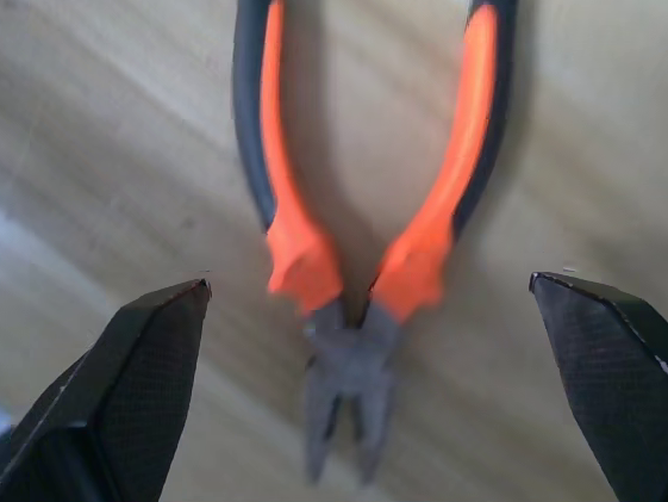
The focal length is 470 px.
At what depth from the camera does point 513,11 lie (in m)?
0.130

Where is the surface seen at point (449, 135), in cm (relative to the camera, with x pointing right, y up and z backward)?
(3.5, 3.5, -14.2)

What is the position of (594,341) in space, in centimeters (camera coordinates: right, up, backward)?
(4.5, -1.6, -8.1)

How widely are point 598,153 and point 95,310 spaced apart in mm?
164

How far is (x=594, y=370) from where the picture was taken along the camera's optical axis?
0.081 m

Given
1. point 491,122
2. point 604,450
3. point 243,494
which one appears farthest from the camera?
point 243,494

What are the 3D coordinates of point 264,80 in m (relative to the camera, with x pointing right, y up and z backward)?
(-0.019, 0.046, -0.126)

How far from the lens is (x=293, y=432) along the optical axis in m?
0.153

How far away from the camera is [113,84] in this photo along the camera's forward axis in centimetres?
13.8

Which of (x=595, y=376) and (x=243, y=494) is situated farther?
(x=243, y=494)

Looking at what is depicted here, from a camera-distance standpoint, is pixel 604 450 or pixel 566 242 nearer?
pixel 604 450

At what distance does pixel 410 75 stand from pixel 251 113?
4.9 centimetres

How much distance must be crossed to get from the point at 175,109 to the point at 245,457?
113mm

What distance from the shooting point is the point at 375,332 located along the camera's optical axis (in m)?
0.134

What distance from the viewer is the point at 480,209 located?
143 millimetres

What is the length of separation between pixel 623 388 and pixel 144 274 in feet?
0.419

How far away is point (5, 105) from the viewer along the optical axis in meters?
0.137

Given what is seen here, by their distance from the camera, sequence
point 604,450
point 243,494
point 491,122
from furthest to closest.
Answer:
1. point 243,494
2. point 491,122
3. point 604,450

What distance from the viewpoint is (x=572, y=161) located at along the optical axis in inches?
5.68

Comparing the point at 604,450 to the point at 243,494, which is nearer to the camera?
the point at 604,450

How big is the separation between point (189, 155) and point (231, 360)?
6.5cm

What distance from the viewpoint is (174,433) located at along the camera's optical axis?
0.081 m
